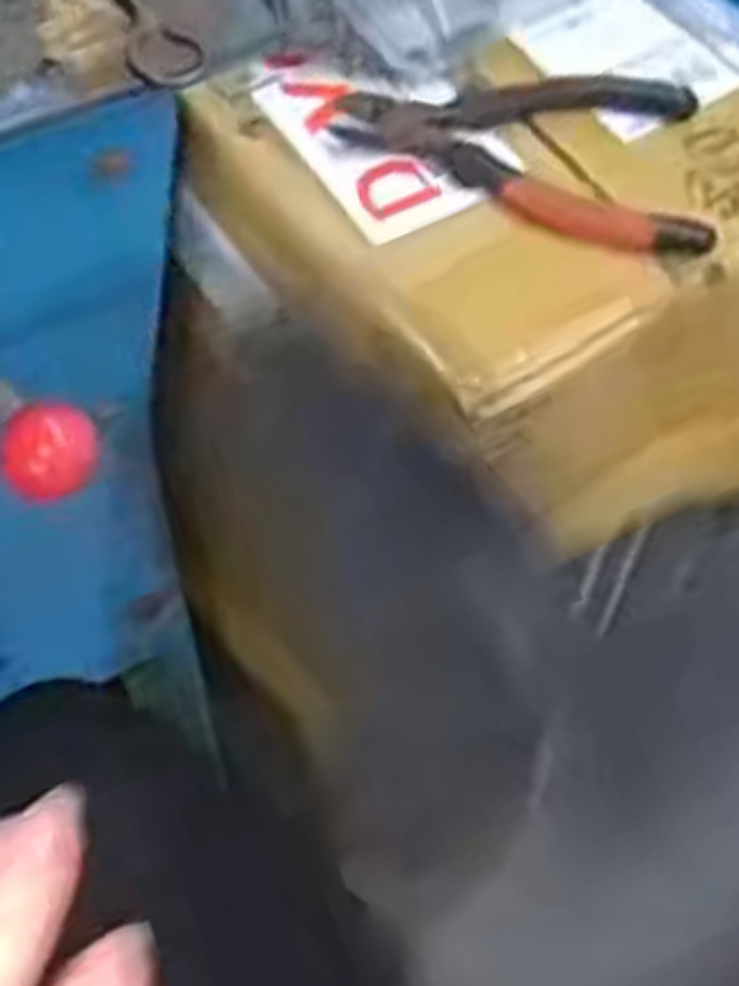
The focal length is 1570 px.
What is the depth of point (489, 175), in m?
0.63
